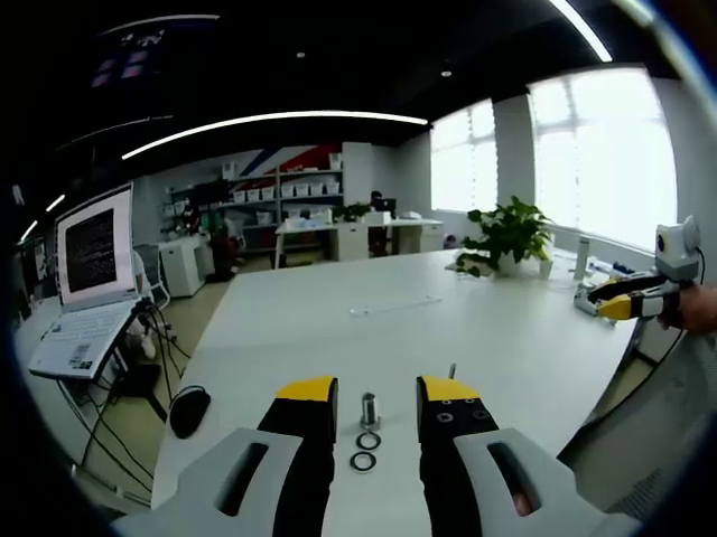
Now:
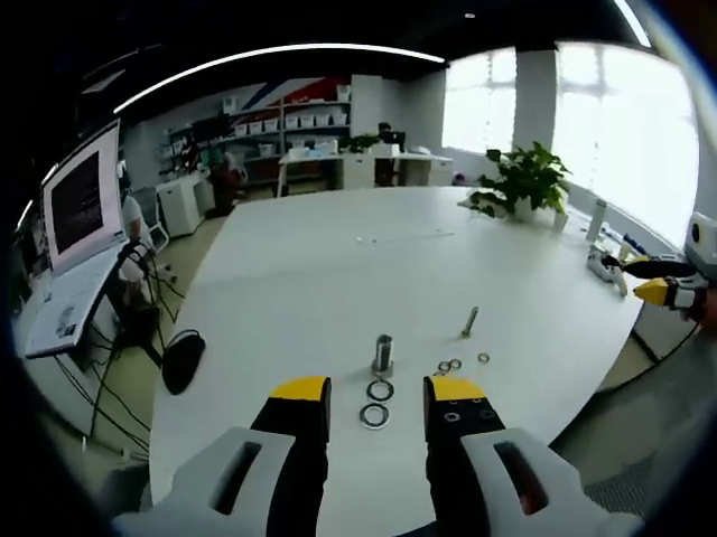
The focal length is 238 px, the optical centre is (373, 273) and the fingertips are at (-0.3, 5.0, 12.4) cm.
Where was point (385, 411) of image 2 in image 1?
[373, 458]
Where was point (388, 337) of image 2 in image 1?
[371, 394]
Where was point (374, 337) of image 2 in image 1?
[361, 396]
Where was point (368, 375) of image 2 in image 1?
[357, 428]
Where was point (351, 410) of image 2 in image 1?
[342, 457]
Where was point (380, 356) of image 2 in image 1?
[366, 411]
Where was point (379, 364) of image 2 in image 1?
[366, 418]
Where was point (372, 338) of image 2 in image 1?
[362, 397]
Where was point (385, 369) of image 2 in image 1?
[373, 423]
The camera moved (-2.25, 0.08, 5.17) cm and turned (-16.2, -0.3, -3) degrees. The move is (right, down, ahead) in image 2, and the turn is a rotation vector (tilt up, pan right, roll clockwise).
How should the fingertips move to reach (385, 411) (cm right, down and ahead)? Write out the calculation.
Match in image 1: (373, 458)
Lens distortion: too large to triangulate
Depth by eye ≈ 25.3 cm
Right of the camera ≈ 1.5 cm
Down from the camera ≈ 16.8 cm
From the fingertips = (right, down, depth) − fingertips = (1.5, 16.8, 25.3) − (-0.3, 5.0, 12.4) = (1.8, 11.8, 12.9) cm
Between the fingers? no
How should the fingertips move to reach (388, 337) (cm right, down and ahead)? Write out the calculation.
Match in image 1: (371, 394)
Lens distortion: too large to triangulate
Depth by eye ≈ 27.4 cm
Right of the camera ≈ 1.7 cm
Down from the camera ≈ 7.6 cm
From the fingertips = (right, down, depth) − fingertips = (1.7, 7.6, 27.4) − (-0.3, 5.0, 12.4) = (2.0, 2.6, 15.0) cm
Between the fingers? no
